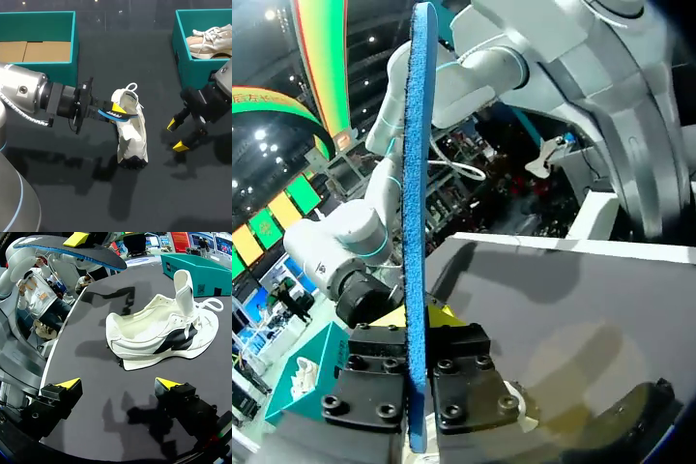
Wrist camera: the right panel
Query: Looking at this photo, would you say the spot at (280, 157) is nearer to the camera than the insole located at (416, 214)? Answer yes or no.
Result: No.
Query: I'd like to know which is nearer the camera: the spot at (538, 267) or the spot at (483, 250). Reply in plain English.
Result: The spot at (538, 267) sits closer.
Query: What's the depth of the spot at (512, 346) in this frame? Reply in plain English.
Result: That's 0.325m.
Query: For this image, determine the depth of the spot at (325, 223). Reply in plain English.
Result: Estimated at 0.363m.
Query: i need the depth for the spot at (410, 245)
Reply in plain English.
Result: Roughly 0.062m from the viewpoint.
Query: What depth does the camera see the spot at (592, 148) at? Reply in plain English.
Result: The spot at (592, 148) sits about 0.817m away.
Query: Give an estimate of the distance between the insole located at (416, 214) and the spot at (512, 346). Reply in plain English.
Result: They're about 0.355m apart.
